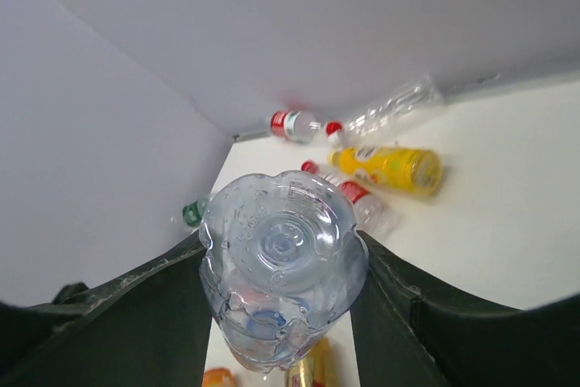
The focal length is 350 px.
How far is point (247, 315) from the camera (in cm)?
10.7
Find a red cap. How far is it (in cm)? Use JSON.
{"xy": [334, 126], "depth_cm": 68.4}
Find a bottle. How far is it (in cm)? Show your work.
Position in the image: (403, 168)
Edge pixels: (381, 183), (390, 147)
Size in pixels = sqrt((390 - 381)^2 + (183 - 147)^2) = 37 px
Physical size ≈ 5.7 cm
Depth = focal length * physical size / size in pixels = 350 * 5.7 / 37 = 53.9 cm
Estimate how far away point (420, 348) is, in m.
0.064
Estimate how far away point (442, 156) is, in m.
0.541
